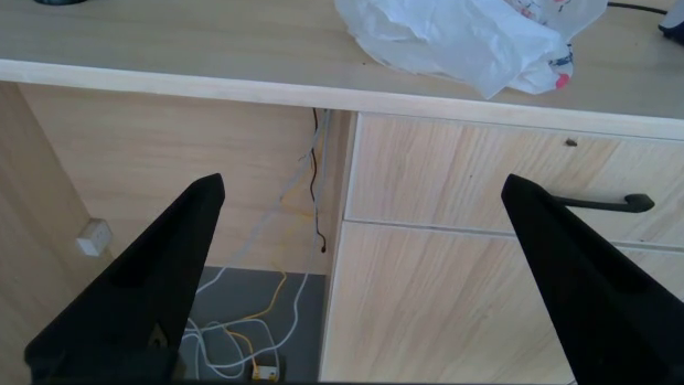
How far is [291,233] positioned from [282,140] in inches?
13.51

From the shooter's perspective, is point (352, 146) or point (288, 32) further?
point (288, 32)

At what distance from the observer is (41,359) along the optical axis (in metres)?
0.059

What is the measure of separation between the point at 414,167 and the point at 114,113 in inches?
32.46

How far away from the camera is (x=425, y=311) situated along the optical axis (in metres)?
0.501

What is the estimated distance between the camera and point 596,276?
85 millimetres

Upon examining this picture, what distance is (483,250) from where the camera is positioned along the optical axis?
0.407 m

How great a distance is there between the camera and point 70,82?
285 millimetres

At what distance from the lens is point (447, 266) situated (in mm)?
429

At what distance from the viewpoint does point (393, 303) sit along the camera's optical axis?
0.490 meters

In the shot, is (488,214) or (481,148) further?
(488,214)

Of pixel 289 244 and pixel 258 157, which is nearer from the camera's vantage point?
pixel 258 157

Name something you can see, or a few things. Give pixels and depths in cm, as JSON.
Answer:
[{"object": "wooden drawers", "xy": [471, 259], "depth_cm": 41.9}]

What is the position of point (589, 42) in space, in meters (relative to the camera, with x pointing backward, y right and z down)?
(-0.416, 0.281, -0.170)

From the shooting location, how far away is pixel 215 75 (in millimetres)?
280

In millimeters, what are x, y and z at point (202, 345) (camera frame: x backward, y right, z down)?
(-1078, -416, 457)

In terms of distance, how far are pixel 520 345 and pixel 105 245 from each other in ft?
3.833

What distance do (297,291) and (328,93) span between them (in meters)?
1.025
